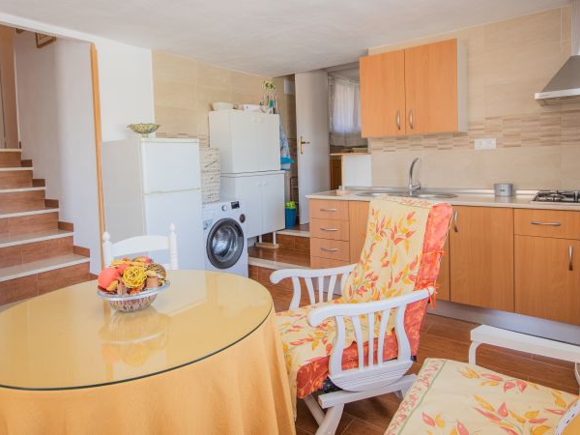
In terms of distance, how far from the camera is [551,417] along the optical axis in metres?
1.28

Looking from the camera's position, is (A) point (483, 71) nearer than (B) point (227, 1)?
No

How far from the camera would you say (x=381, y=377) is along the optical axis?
1889mm

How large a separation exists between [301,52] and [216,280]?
326 centimetres

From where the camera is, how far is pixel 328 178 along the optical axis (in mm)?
6181

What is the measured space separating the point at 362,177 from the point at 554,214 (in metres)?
2.03

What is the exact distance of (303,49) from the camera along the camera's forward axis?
4.38m

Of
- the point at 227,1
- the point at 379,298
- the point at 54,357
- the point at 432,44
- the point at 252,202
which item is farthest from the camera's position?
the point at 252,202

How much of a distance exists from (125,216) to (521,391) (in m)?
3.25

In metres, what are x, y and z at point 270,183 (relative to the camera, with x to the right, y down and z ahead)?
(-0.24, -0.41, 5.29)

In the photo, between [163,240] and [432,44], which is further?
[432,44]

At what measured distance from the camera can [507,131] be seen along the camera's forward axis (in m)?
3.65

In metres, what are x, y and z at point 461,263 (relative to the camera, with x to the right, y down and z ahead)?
(1.25, 0.34, 3.25)

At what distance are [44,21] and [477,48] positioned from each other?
348 cm

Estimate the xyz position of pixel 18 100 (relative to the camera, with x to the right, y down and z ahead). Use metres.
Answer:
(-3.11, -1.35, 5.05)

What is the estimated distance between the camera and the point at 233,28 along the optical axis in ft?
11.9

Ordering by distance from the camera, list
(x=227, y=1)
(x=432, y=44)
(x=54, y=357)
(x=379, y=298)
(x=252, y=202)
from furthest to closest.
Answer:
(x=252, y=202)
(x=432, y=44)
(x=227, y=1)
(x=379, y=298)
(x=54, y=357)

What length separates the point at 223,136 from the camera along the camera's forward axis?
15.9 feet

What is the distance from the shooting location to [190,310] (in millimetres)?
1541

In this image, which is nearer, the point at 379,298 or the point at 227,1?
the point at 379,298

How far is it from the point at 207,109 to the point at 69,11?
190 cm

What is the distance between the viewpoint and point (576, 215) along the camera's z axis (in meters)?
2.74

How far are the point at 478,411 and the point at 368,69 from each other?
10.7 feet
